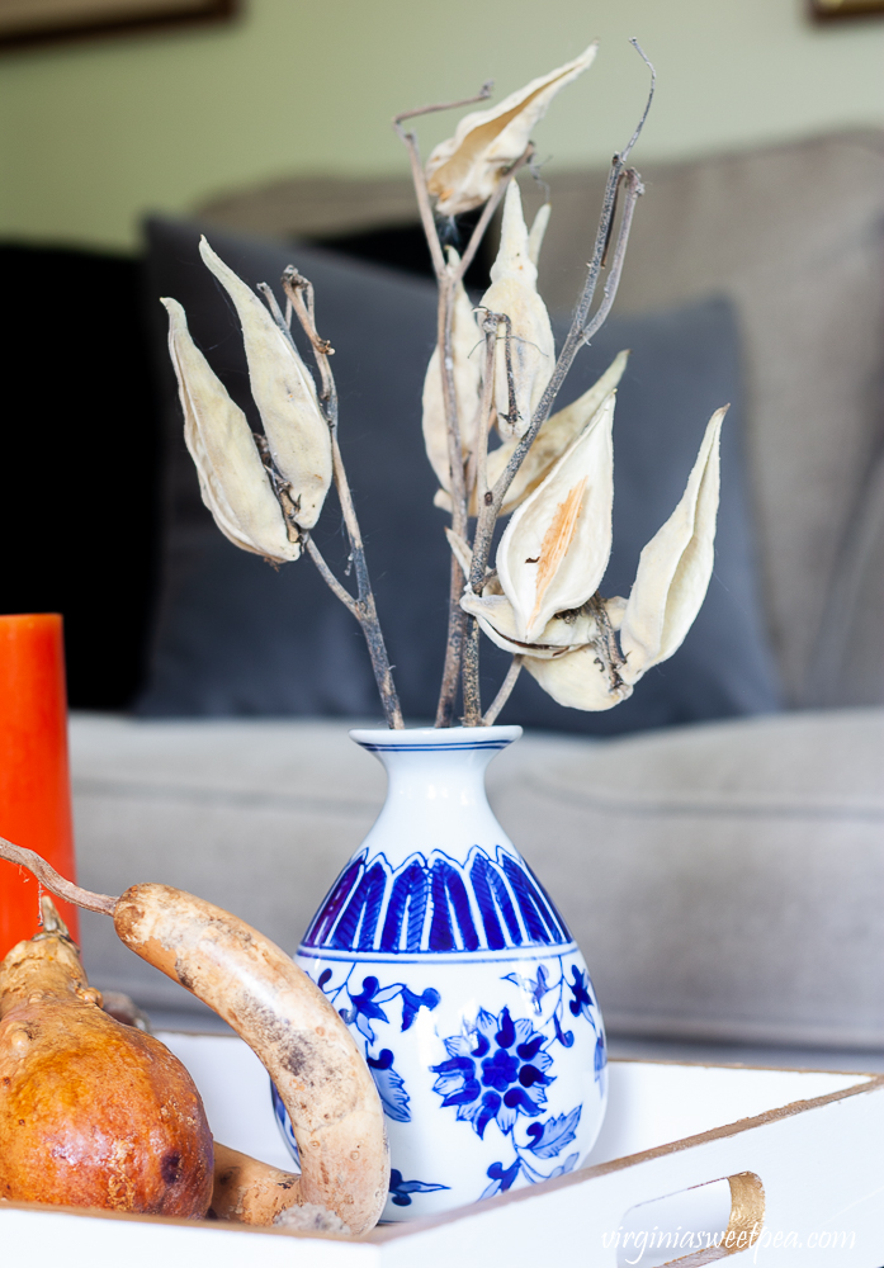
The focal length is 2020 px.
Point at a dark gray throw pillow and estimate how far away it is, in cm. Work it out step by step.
Position in the image: (402, 529)
Opposite edges: (169, 488), (747, 534)
Size in the image = √((747 - 169)² + (534 - 488)²) = 580 px
Actual size ≈ 39.3 cm
Distance = focal length · actual size / size in the image = 2020 · 39.3 / 580 = 136.9 cm
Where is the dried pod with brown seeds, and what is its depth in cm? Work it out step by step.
Position in the image: (494, 141)
Opposite edges: (436, 209), (594, 41)
Size in the image = √((594 - 436)² + (209 - 41)²) = 231 px
Actual size ≈ 7.9 cm
Distance = focal length · actual size / size in the image = 2020 · 7.9 / 231 = 69.1 cm
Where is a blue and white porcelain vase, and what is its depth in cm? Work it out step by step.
Position in the image: (458, 985)
Opposite edges: (409, 731), (500, 1191)
Size in the image = √((500 - 409)² + (1191 - 731)²) = 469 px
Actual size ≈ 14.7 cm
Distance = focal length · actual size / size in the image = 2020 · 14.7 / 469 = 63.3 cm
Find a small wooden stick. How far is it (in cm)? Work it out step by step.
Position in the image: (348, 505)
Opposite edges: (291, 265), (393, 729)
Size in the image = √((393 - 291)² + (729 - 265)²) = 475 px
Actual size ≈ 15.7 cm
Distance = focal length · actual size / size in the image = 2020 · 15.7 / 475 = 66.8 cm
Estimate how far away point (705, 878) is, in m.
1.08
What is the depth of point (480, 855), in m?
0.65
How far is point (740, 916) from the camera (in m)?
1.07
